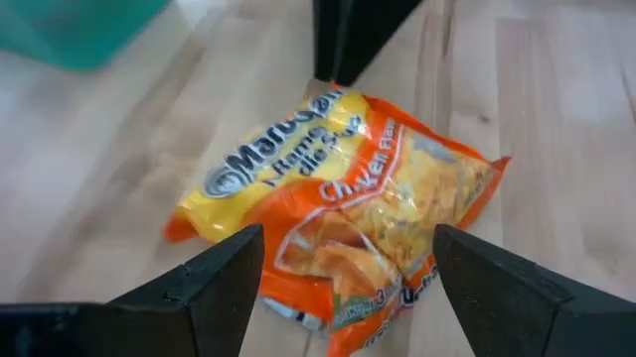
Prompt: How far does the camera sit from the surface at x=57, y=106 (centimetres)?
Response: approx. 20.0 cm

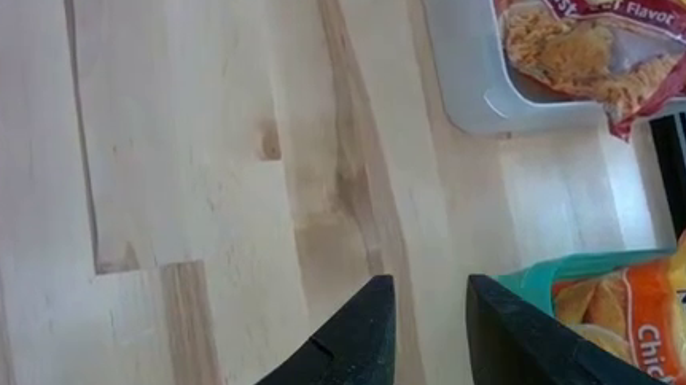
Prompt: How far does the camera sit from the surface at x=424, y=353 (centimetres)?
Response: approx. 26.7 cm

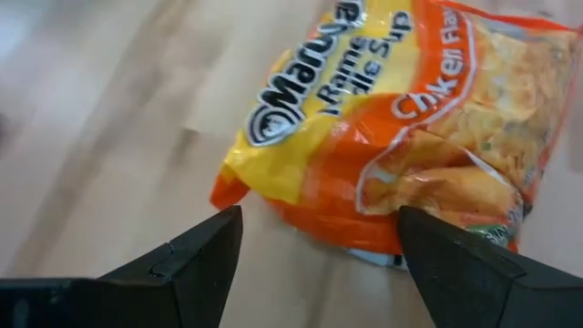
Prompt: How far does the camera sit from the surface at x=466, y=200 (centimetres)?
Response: approx. 9.5 cm

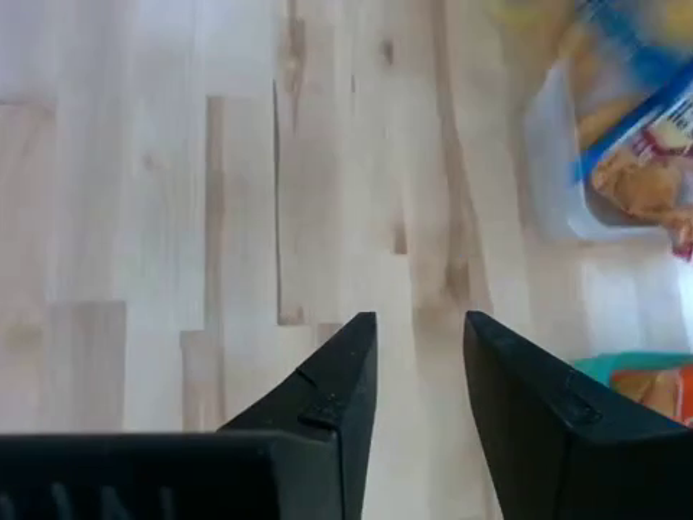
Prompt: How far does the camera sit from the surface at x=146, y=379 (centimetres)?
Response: approx. 28.3 cm

